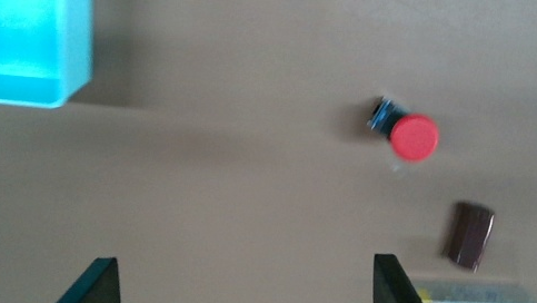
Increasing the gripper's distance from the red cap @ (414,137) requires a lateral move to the left.
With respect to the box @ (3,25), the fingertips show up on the right side of the frame.
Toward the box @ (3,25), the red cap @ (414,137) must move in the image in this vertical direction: up.
